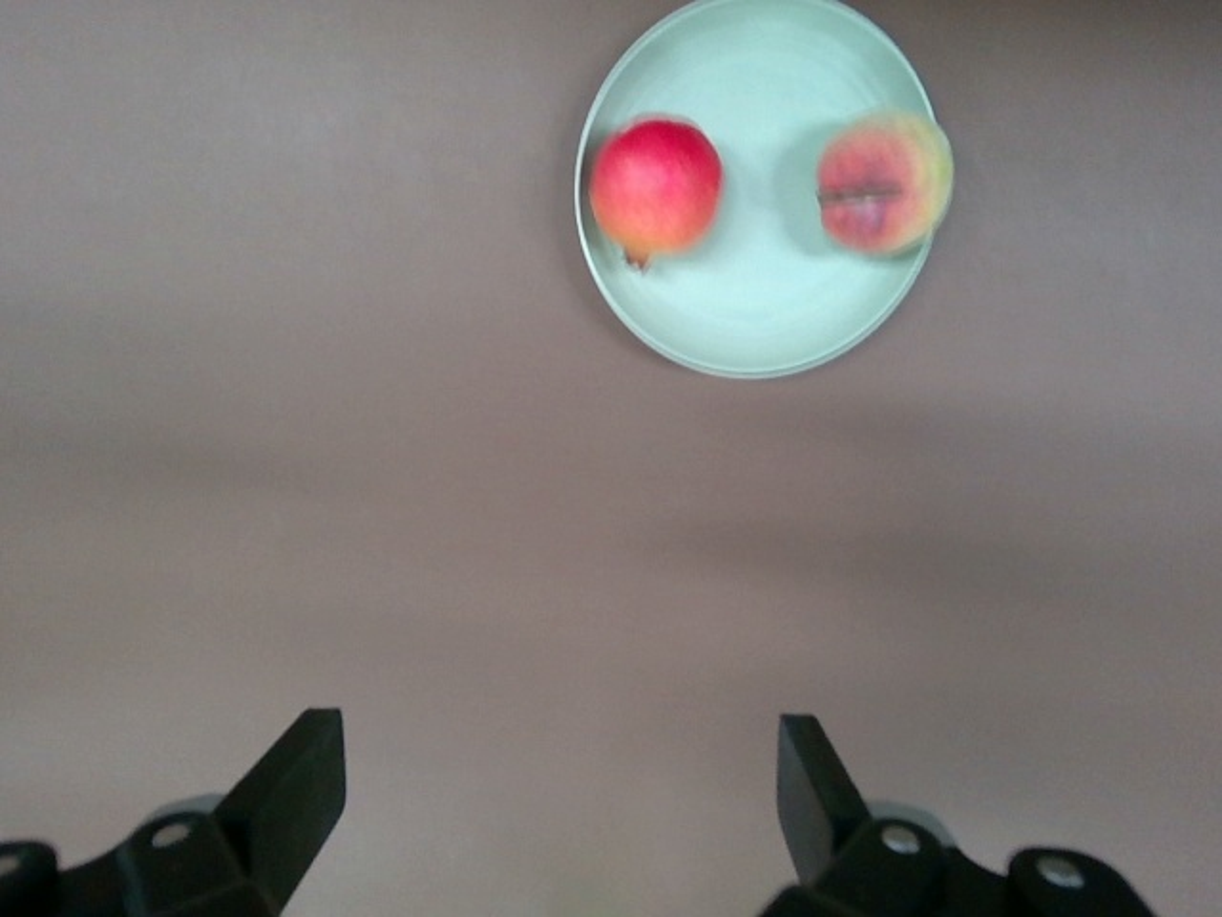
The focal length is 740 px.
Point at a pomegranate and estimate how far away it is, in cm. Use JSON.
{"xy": [655, 182], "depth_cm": 40.9}
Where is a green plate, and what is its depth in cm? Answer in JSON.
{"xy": [766, 300], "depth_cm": 49.3}
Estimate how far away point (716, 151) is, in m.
0.470
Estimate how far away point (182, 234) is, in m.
0.498
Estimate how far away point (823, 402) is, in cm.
51.1
